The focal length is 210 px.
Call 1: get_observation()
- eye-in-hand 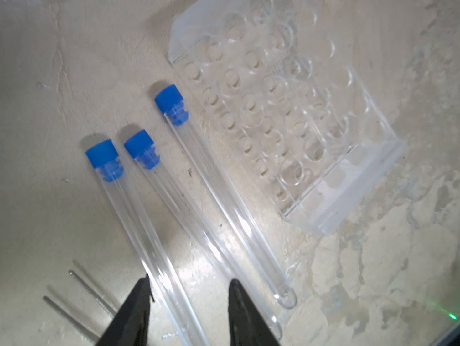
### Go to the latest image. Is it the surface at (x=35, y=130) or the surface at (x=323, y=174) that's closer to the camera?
surface at (x=35, y=130)

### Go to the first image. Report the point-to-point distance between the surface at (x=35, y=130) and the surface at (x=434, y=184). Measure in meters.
0.302

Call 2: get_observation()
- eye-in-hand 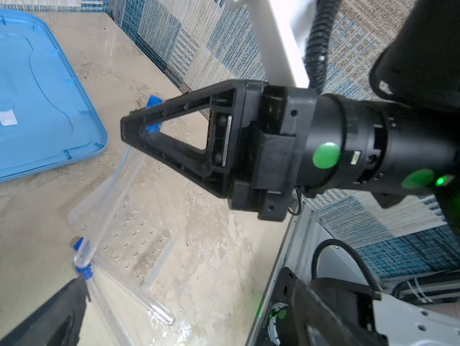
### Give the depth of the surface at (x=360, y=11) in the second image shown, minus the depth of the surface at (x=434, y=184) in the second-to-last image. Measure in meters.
0.187

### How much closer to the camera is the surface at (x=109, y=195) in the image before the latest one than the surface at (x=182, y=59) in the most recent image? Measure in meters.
0.449

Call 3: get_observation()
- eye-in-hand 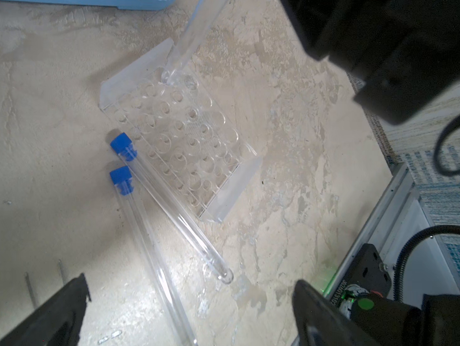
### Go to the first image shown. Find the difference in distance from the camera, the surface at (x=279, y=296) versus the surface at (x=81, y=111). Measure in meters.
0.052

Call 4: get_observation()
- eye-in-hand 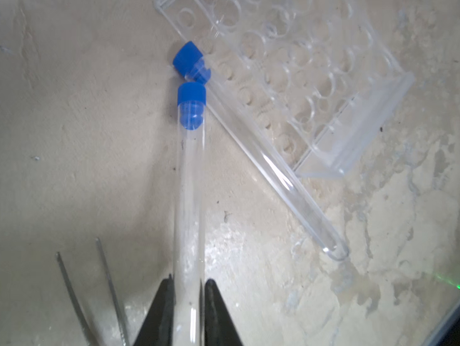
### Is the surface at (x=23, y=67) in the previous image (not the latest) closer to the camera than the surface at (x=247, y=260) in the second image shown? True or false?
true

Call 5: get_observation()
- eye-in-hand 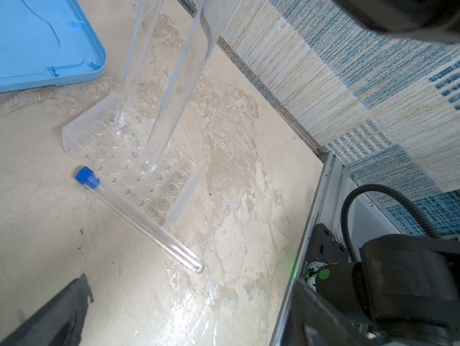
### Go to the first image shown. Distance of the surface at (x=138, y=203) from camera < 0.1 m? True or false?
false

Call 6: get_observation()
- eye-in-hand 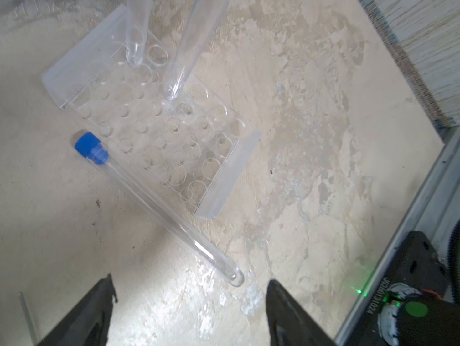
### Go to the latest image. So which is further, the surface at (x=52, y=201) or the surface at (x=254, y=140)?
surface at (x=254, y=140)

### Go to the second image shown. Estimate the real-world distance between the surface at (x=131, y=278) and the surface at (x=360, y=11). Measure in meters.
0.536

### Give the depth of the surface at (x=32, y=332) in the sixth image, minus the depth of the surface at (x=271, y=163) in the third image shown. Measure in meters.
-0.160

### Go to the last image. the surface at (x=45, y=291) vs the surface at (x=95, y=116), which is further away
surface at (x=95, y=116)

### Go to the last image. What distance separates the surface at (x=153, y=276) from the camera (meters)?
0.151

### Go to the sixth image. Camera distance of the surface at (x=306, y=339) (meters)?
0.068

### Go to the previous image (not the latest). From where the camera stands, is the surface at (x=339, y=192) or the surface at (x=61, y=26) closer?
surface at (x=61, y=26)

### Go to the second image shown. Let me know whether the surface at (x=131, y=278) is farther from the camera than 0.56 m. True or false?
false

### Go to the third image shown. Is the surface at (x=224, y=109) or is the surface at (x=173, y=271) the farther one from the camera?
surface at (x=224, y=109)

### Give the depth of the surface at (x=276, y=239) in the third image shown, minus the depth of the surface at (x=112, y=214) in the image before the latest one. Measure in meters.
0.060

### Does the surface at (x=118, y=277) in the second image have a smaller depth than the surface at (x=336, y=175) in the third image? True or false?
true

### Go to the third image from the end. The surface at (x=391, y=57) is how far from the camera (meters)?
0.192

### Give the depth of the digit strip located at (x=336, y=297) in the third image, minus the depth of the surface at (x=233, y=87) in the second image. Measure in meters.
0.183

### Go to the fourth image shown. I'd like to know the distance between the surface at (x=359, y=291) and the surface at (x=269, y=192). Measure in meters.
0.101

